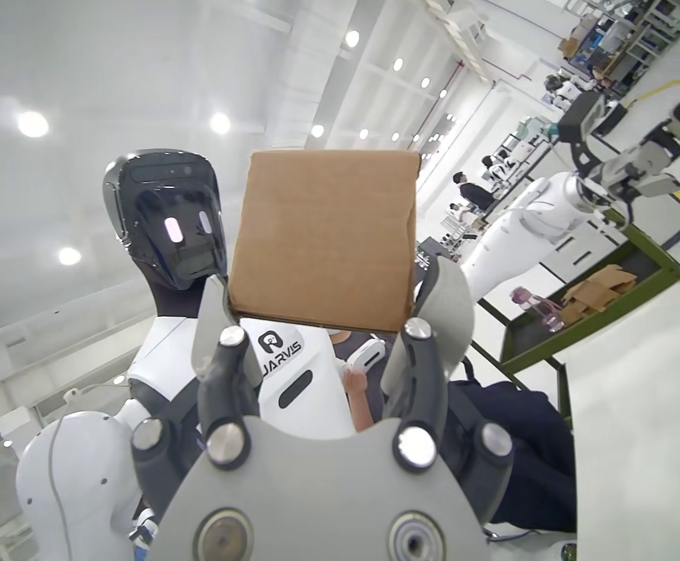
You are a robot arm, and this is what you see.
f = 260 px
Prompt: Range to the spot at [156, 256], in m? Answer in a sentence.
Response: Relative to the camera, the spot at [156, 256] sits at a depth of 0.374 meters.

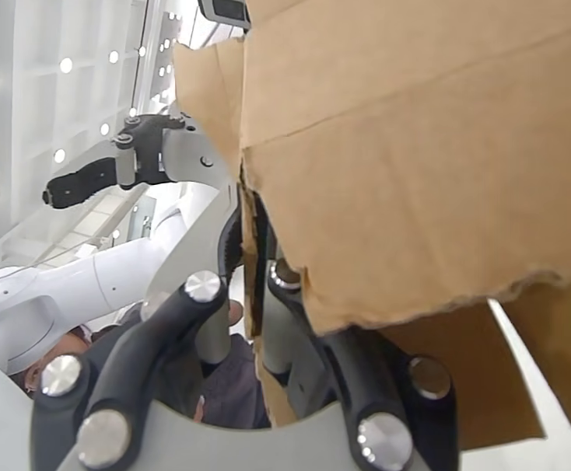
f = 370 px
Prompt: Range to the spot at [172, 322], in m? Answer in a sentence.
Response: Relative to the camera, the spot at [172, 322] sits at a depth of 0.078 meters.

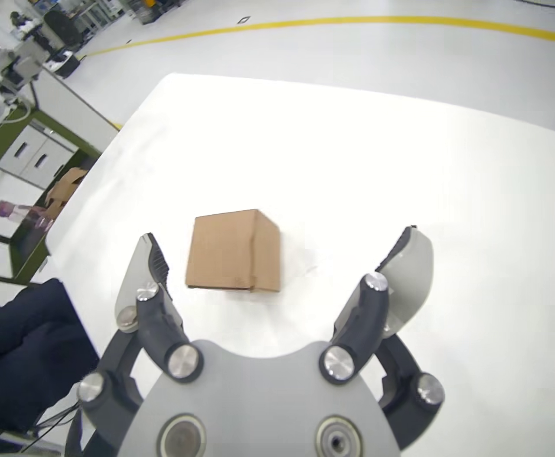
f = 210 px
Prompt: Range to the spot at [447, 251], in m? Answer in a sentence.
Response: Relative to the camera, the spot at [447, 251] sits at a depth of 0.208 meters.

